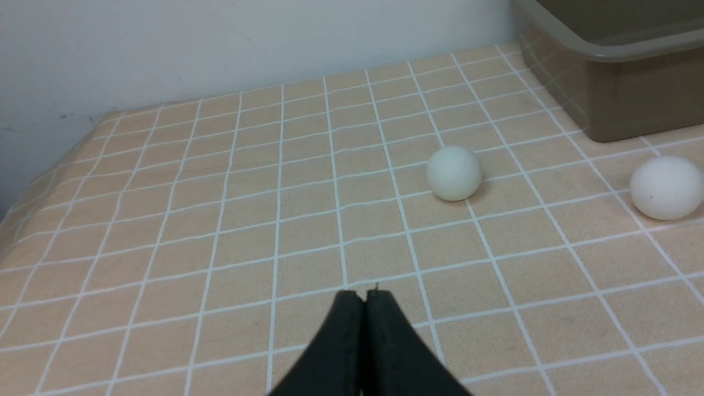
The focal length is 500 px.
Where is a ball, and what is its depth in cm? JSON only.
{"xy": [454, 173], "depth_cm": 34.2}
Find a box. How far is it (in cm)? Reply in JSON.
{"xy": [605, 51], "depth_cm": 31.3}
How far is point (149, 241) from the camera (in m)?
0.386
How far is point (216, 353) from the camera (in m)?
0.295
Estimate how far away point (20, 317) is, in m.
0.346
